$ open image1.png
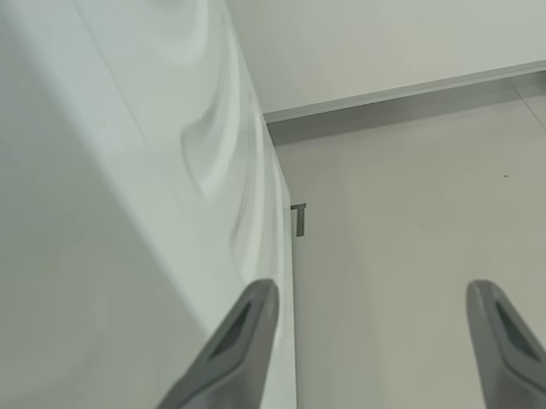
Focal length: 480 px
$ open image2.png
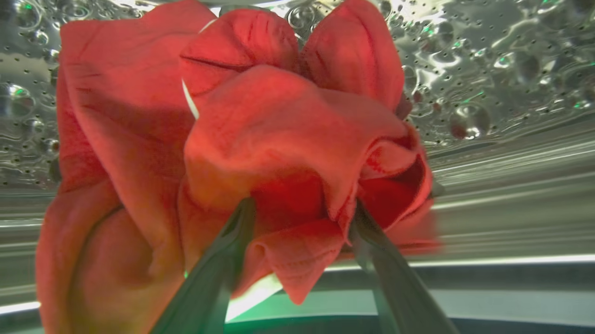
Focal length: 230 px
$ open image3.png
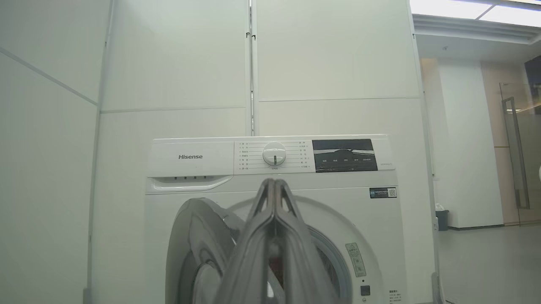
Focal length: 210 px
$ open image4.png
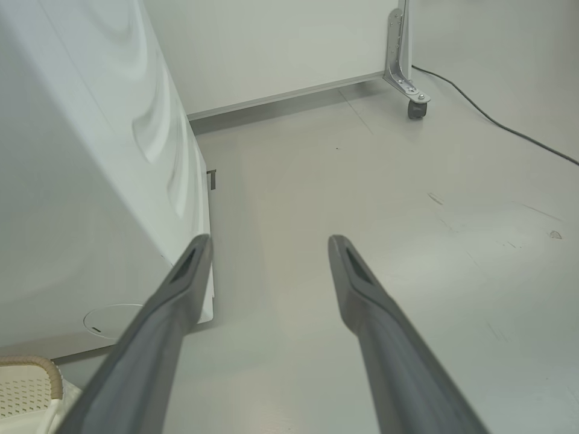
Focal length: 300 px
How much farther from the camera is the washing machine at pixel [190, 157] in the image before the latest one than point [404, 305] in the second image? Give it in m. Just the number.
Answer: 0.399
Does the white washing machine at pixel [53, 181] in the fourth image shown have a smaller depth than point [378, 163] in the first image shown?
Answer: yes
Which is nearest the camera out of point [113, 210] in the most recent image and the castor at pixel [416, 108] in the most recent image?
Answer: point [113, 210] in the most recent image
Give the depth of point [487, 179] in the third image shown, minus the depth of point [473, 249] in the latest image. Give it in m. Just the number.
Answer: 2.081
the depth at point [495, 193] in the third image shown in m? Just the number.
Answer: 2.603
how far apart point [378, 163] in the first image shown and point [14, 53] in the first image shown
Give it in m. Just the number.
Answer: 0.682
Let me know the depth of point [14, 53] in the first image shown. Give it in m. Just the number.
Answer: 0.215
